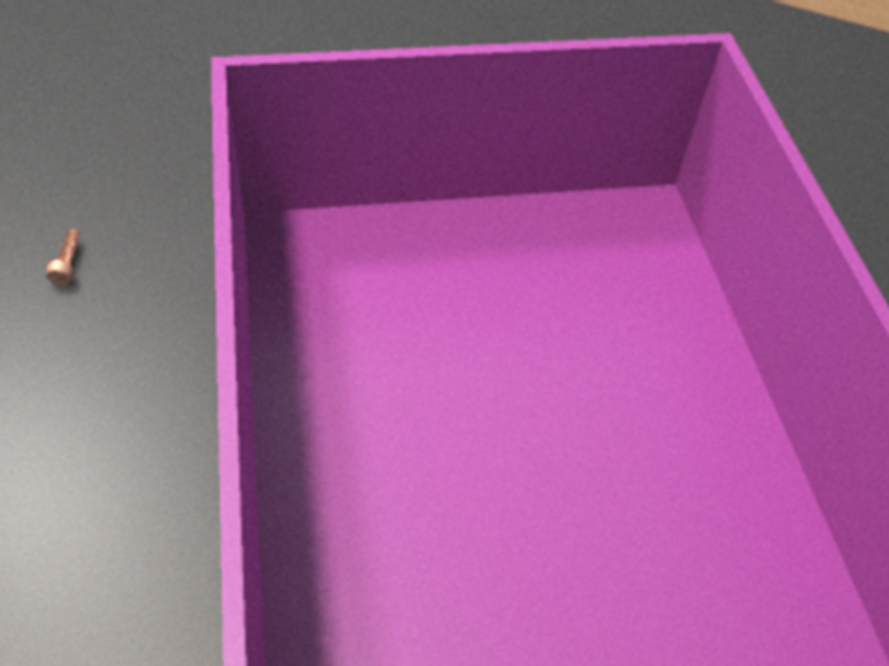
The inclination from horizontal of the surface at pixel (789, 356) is 90°.
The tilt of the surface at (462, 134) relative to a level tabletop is 90°.
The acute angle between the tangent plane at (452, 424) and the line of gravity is 90°.
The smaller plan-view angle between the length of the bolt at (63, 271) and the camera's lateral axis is 89°.
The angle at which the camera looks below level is 51°.
